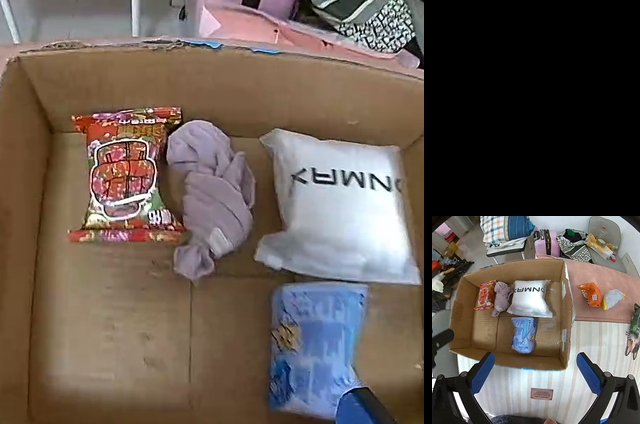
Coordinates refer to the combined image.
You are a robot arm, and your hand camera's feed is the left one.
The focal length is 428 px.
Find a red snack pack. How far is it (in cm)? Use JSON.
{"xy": [127, 176], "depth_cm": 29.5}
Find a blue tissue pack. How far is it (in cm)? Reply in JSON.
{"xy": [315, 343], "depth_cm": 27.7}
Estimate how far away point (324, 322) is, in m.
0.277
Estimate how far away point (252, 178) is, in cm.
31.4
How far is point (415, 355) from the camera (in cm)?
30.9
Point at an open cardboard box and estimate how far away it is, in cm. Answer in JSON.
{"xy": [5, 225], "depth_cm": 25.8}
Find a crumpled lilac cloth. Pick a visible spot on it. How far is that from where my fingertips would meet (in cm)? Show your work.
Where the fingertips would meet: at (159, 376), depth ≈ 13.1 cm
Crumpled lilac cloth: at (213, 196), depth ≈ 29.6 cm
Ahead = object depth − fingertip depth = 29.6 − 13.1 = 16.5 cm
Right of the fingertips ≈ 3.8 cm
Down from the fingertips ≈ -8.3 cm
Total distance = √(ahead² + right² + down²) = √(16.5² + 3.8² + (-8.3)²) = 18.9 cm
